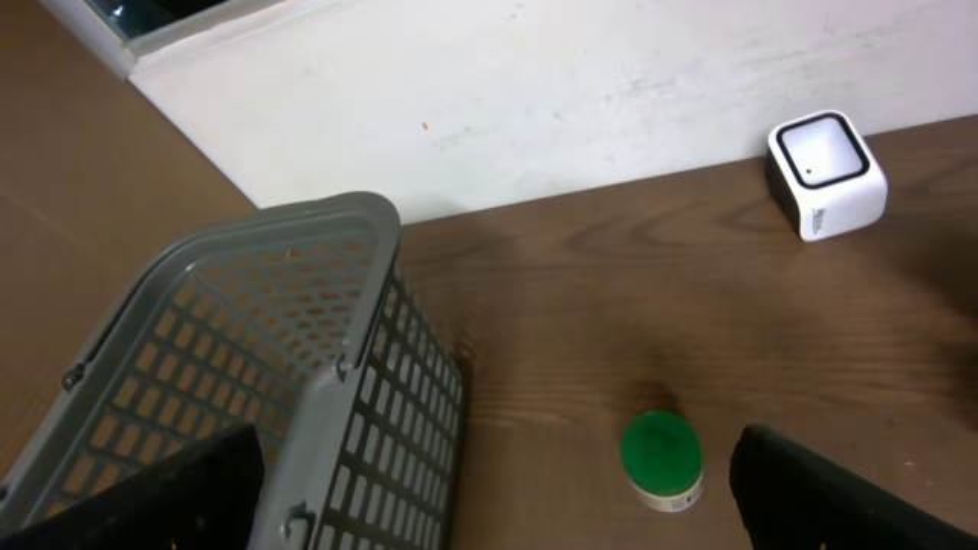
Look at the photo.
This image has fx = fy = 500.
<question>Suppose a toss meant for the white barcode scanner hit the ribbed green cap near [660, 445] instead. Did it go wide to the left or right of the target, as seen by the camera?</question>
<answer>Left.</answer>
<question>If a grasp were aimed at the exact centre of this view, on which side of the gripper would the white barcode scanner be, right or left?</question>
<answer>Right.</answer>
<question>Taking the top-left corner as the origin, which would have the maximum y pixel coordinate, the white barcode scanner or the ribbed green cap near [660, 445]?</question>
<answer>The ribbed green cap.</answer>
